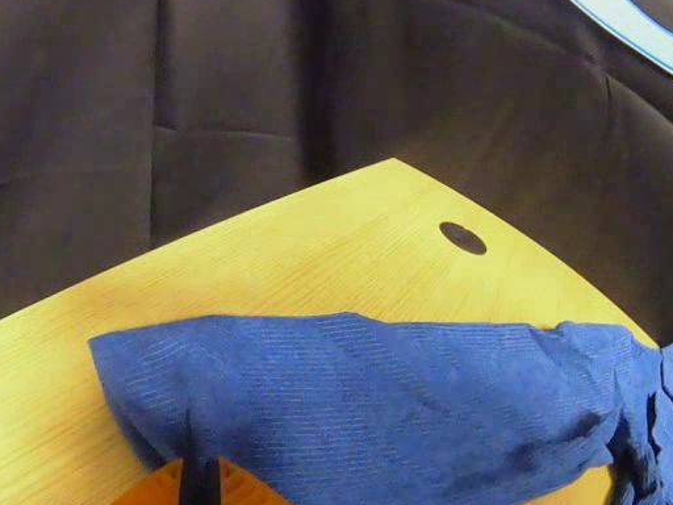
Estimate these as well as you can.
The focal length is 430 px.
Q1. How much farther off is the point at (80, 87) than the point at (448, 336)? Use a full sentence.
A1. The distance from the camera to the point at (80, 87) exceeds that to the point at (448, 336) by 11.5cm.

Q2. Depth-wise, the point at (430, 96) or the point at (371, 458): which comes first? Use a full sentence.
A2. Checking the point at (430, 96) against the point at (371, 458), the one with less depth is the point at (371, 458).

Q3. Depth reading at the point at (86, 84)? Use a full sentence.
A3. Looking through the camera, the point at (86, 84) is about 38.4cm away.

Q4. Can you measure the point at (80, 87) to the point at (255, 391)? Use a full sentence.
A4. The direct distance between the point at (80, 87) and the point at (255, 391) works out to 42.7cm.

Q5. Is the point at (255, 391) more distant from the camera than 10cm?
A5. yes

Q6. Looking at this photo, what's the depth of the point at (309, 171)? Use a full sentence.
A6. The z-distance from the camera to the point at (309, 171) is 62.2cm.

Q7. Measure the point at (309, 171) to the point at (371, 458), straight line. Use a full sentence.
A7. The point at (309, 171) and the point at (371, 458) are 51.2cm apart.

